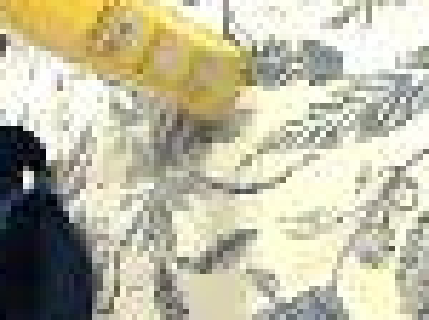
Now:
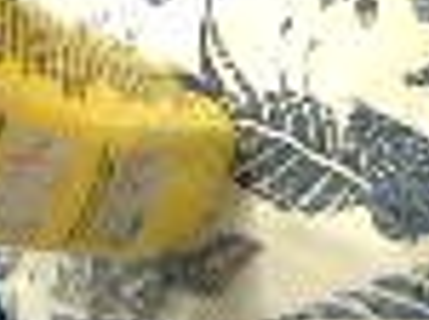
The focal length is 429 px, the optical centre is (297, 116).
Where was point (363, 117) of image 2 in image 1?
[305, 43]
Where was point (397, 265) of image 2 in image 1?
[318, 96]
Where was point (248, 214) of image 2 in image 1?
[252, 96]
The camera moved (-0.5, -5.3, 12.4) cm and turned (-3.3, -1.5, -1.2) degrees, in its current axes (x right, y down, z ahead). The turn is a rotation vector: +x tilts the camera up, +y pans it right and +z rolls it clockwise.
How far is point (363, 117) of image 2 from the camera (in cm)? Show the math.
In image 1: (305, 43)
Lens distortion: small
Without the rotation = (305, 43) rotated by (3.3, 1.5, 1.2) degrees = (318, 18)
Disparity in y = 18 - 117 = -99 px
Pixels from centre = 18 - 116 = -98 px
Depth = (focal length · move down - pixels from centre · move ahead) / disparity = (429 · (-5.3) - (-98) · 12.4) / (-99) = (-2273.7 - (-1215.2)) / (-99) = -1058.5 / (-99) = 10.7 cm
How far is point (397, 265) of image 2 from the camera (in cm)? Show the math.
In image 1: (318, 96)
Lens distortion: too large to triangulate
Depth ≈ 8.7 cm
